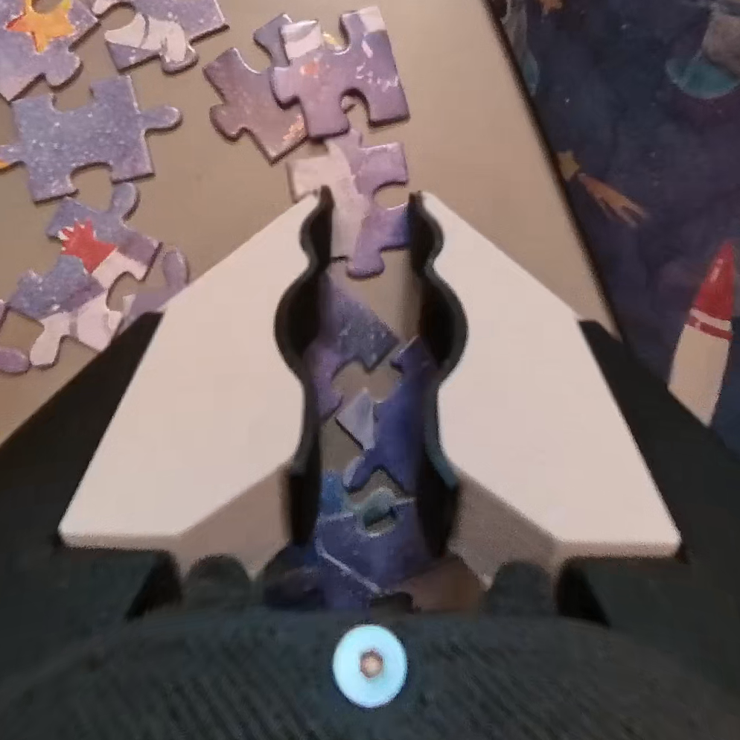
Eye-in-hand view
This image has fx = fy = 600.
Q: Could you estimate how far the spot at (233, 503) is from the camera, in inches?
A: about 2.8 in
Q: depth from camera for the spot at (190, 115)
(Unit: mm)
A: about 148 mm
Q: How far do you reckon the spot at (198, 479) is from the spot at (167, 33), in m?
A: about 0.127 m
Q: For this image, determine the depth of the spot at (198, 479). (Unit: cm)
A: about 7.3 cm
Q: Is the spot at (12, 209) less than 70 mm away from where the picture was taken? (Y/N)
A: N
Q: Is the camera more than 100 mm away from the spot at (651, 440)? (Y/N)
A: N
